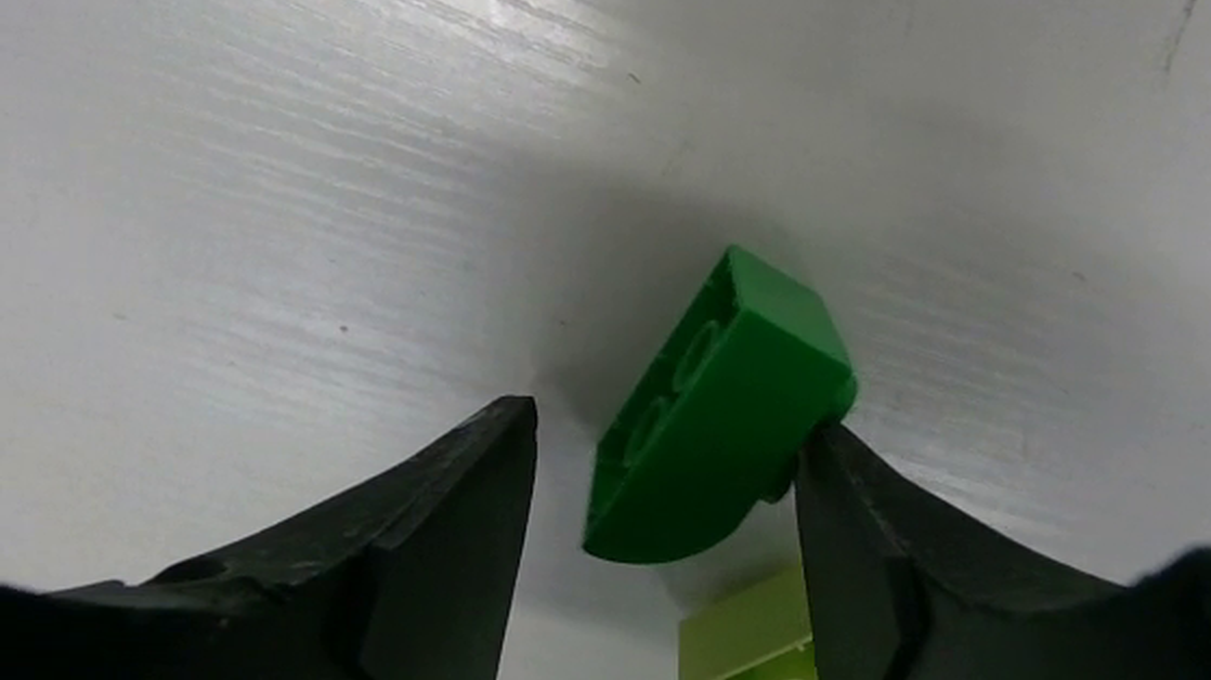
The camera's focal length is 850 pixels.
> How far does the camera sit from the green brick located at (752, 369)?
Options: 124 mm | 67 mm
124 mm
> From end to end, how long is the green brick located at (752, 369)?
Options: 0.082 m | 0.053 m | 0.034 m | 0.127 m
0.053 m
